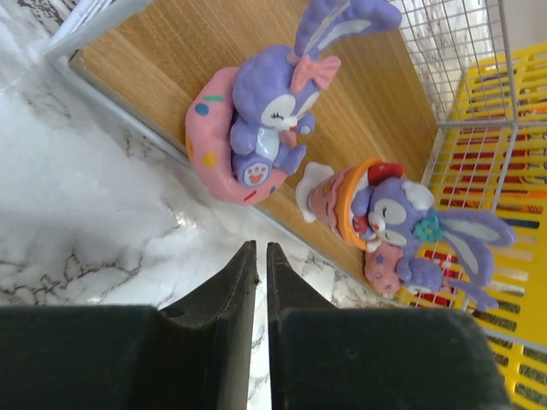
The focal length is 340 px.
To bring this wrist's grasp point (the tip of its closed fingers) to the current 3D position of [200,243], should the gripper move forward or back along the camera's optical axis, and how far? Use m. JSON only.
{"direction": "forward", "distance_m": 0.027}

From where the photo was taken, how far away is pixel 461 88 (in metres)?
0.41

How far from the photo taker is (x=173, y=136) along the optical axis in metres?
0.14

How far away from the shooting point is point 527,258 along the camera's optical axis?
288 millimetres

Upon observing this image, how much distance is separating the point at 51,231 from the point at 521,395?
1.092ft

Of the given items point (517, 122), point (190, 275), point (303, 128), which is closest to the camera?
point (303, 128)

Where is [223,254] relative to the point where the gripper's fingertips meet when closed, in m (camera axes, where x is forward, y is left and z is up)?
(0.038, 0.023, -0.006)

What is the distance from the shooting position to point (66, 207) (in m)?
0.13

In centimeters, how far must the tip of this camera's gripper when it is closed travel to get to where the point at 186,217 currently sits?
4.5

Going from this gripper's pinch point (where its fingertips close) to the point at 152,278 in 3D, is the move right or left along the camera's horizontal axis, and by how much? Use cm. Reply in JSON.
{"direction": "left", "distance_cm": 5.2}

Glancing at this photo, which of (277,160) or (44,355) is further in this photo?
(277,160)

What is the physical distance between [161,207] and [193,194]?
0.02 meters

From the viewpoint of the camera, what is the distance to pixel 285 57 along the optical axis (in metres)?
0.12

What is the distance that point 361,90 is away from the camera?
0.24 meters

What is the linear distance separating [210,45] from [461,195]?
30.4cm

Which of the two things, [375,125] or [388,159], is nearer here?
[375,125]

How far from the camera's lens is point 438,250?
344 millimetres

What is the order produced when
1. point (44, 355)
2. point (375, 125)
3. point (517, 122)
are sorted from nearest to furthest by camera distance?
point (44, 355), point (375, 125), point (517, 122)

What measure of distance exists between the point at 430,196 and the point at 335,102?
0.10 metres

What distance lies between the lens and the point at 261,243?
0.21 metres

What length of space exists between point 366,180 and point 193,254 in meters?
0.10

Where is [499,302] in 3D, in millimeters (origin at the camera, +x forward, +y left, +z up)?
(289, -195, -82)

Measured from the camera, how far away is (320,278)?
0.847 ft

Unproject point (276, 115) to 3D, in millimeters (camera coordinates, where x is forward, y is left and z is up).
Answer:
(128, 0, 36)

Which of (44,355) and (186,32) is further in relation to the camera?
(186,32)

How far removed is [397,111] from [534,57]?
0.580 ft

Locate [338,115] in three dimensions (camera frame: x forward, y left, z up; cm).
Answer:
(22.6, -4.3, 6.3)
